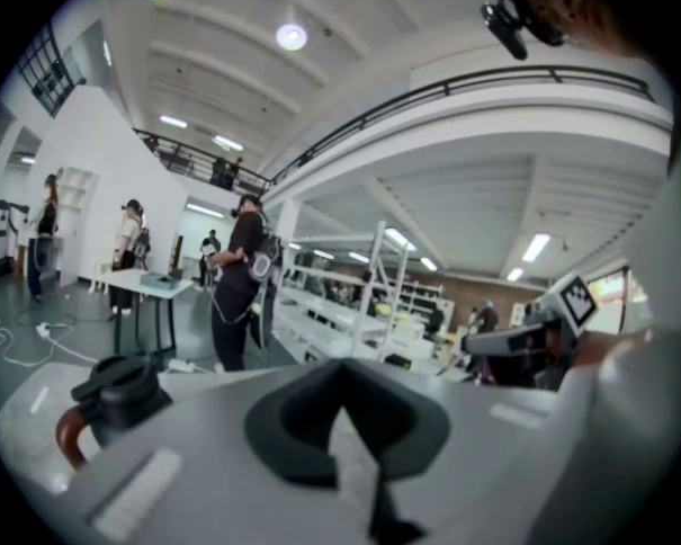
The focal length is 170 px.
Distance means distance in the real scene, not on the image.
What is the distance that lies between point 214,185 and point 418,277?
759.4 centimetres

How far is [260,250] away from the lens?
3.667 ft

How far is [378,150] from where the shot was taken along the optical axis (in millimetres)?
1490

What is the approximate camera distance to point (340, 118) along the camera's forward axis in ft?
11.41

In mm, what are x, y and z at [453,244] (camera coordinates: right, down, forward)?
(2758, -682, 3696)

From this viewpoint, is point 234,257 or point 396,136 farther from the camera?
point 396,136

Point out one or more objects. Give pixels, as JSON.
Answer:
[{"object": "brown handle", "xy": [70, 435]}]

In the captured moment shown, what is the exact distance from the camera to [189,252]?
3935 millimetres

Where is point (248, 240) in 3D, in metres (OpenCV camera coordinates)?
(-0.623, -0.218, 1.051)

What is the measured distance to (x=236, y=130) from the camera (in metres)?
4.61

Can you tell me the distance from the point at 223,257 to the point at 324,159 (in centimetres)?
183.0

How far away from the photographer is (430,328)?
5523 mm

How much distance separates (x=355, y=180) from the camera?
1942 mm

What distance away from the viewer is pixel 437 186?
195.5 centimetres

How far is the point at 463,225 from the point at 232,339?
370.7 cm

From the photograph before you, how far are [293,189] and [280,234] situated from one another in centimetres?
83.0

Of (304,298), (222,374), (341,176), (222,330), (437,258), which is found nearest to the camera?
(222,374)

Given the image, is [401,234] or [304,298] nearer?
[304,298]
